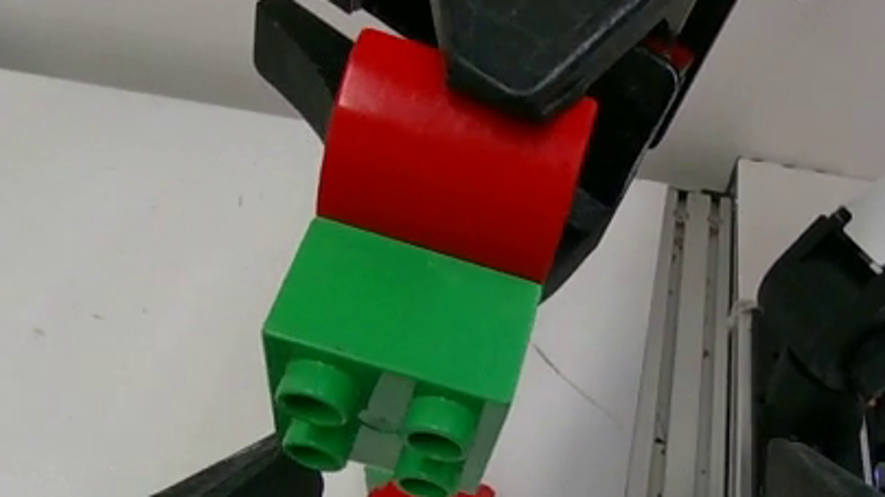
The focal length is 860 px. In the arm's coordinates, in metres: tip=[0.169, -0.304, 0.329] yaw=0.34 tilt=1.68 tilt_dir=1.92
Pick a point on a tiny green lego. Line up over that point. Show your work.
Tiny green lego: pixel (375, 311)
Spot straight below the gripper: (536, 458)
Offset right in the image ≈ -0.022 m
Offset up in the image ≈ -0.014 m, ignoring height (the point only appears above the landing spot because of the viewpoint)
Image right, in the arm's axes = (cos(yaw), sin(yaw)) = (cos(0.34), sin(0.34)) = (0.943, 0.333)
Image up, in the arm's axes = (-sin(yaw), cos(yaw)) = (-0.333, 0.943)
Move = offset right × image right + offset up × image up = -0.022 × (0.943, 0.333) + (-0.014) × (-0.333, 0.943) = (-0.016, -0.021) m
Goal = tip + move = (0.169, -0.304) + (-0.016, -0.021) = (0.153, -0.325) m
Length of the move = √((-0.016)² + (-0.021)²) = 0.026 m
Lined up to begin with (within 0.02 m)? 0.026 ≥ 0.02, so no
